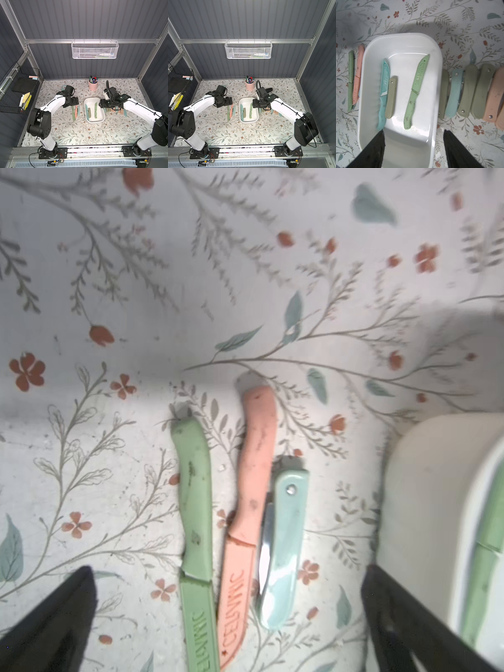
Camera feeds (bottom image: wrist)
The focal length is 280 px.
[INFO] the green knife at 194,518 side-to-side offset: Left 1.8cm
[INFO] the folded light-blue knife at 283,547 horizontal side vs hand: Right
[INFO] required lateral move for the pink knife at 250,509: Right
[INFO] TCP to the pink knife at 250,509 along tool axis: 6.1cm
